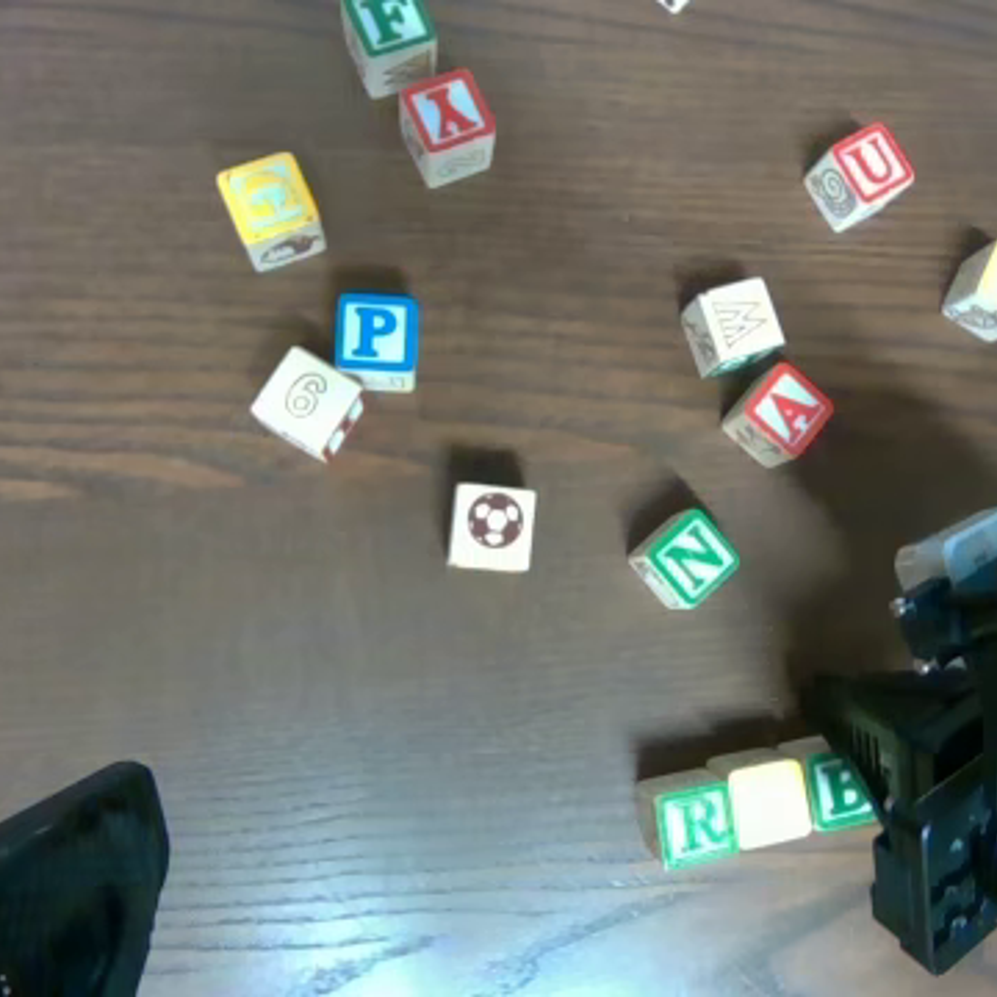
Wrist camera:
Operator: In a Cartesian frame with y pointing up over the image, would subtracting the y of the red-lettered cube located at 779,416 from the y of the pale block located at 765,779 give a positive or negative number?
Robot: negative
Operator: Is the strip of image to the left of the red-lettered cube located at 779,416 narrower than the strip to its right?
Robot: no
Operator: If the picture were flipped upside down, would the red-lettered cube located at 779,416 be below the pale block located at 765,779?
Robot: yes
